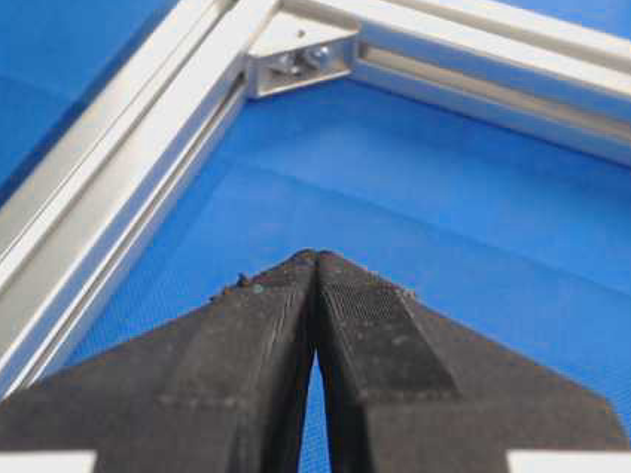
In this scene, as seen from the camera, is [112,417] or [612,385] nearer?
[112,417]

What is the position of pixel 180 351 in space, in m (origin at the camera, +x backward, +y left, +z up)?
(-0.092, 0.013, -0.011)

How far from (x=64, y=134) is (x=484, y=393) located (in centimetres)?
22.3

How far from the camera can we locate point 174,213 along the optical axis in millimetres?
285

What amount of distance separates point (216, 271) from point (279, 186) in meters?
0.04

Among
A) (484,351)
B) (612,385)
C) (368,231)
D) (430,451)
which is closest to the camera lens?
(430,451)

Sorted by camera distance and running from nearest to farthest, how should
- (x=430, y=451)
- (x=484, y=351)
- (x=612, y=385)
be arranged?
(x=430, y=451) < (x=484, y=351) < (x=612, y=385)

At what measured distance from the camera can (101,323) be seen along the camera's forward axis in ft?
0.84

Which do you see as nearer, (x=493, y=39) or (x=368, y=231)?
(x=368, y=231)

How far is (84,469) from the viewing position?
6.9 cm

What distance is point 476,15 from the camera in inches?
12.66

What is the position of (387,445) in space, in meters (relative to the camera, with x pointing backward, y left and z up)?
(-0.071, -0.005, -0.016)

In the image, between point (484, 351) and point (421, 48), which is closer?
point (484, 351)

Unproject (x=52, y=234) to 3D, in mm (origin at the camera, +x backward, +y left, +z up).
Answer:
(-255, 71, 1)

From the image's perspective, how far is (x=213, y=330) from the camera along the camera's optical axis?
0.10 meters

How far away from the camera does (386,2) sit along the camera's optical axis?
327 mm

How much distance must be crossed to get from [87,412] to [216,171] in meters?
0.23

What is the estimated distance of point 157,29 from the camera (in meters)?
0.32

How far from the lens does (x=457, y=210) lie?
0.29 m

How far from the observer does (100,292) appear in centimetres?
25.7

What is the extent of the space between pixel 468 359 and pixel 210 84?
22.0 cm

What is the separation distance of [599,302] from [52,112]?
182 mm

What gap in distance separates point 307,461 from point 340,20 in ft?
0.52
